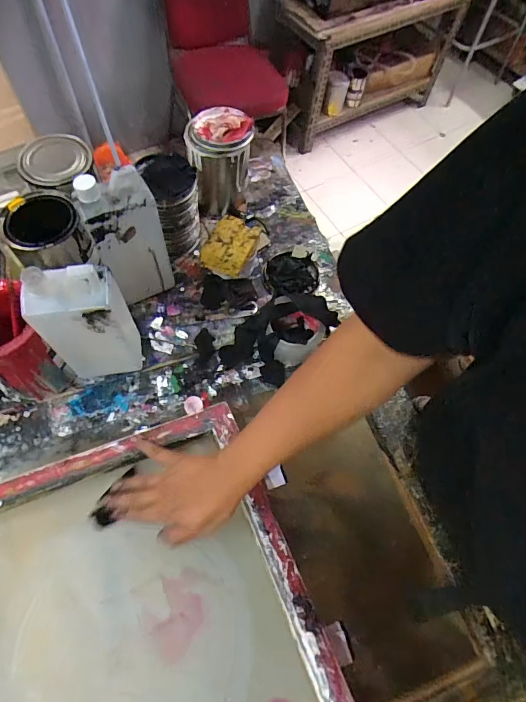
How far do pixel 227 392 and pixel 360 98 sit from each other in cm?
195.6

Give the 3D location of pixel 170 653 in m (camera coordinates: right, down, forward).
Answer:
(-0.107, 0.346, 0.460)

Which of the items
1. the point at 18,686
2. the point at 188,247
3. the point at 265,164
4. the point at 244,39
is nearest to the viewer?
the point at 18,686

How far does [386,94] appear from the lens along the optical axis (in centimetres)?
208.8

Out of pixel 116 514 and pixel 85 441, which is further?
pixel 85 441

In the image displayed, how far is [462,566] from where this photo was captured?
537 millimetres

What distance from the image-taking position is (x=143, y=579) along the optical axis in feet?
1.605

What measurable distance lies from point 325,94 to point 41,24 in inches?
45.42

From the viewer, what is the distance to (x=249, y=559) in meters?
0.515

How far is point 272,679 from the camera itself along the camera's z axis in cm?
45.6

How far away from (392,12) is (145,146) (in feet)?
4.301

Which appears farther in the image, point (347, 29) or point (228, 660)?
point (347, 29)

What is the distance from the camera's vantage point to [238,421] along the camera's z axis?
1.965 ft

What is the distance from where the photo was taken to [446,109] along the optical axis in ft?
7.723

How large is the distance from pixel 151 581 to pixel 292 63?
1.908m

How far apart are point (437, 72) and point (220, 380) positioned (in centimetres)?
252.1

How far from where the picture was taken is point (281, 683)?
45.3cm

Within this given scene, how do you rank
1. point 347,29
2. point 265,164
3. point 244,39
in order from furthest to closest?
point 347,29
point 244,39
point 265,164

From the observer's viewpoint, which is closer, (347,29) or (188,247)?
(188,247)

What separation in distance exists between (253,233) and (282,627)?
54.2 cm

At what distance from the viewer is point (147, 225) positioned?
20.95 inches

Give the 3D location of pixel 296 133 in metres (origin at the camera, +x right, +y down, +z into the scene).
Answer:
(0.173, -1.136, 2.069)

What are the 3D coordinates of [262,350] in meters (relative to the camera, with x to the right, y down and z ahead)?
(-0.001, -0.001, 0.635)
